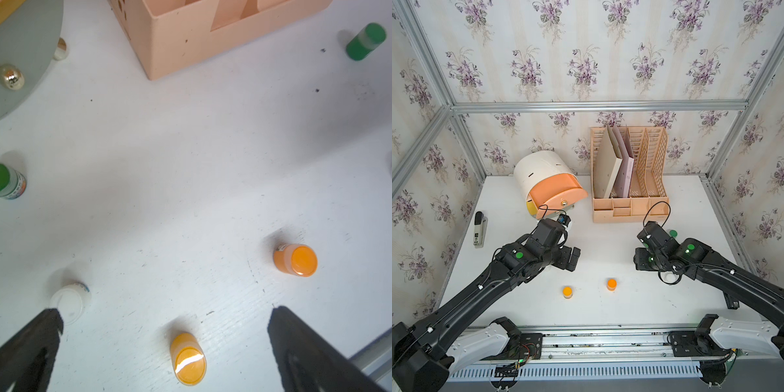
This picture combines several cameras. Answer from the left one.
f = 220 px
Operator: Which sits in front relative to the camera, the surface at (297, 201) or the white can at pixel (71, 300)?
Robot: The white can at pixel (71, 300) is in front.
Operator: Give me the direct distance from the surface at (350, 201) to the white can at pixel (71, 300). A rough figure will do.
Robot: About 37 centimeters, straight-line.
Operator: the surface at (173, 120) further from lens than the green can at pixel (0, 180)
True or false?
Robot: true
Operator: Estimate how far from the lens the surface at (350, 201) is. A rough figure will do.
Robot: Looks like 33 centimeters.
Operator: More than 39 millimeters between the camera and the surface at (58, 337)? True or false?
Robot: true
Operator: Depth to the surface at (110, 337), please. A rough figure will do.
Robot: About 23 centimeters.
